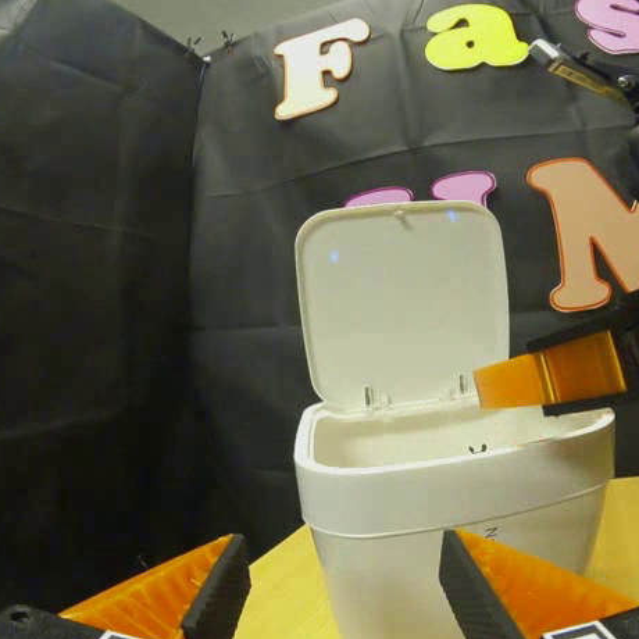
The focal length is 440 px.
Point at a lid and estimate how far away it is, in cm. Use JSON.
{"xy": [397, 261], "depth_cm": 36.0}
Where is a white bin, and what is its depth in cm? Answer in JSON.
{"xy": [496, 493], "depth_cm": 20.1}
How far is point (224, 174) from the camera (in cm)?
96.1
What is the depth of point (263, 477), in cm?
98.4
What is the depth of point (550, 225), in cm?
66.1
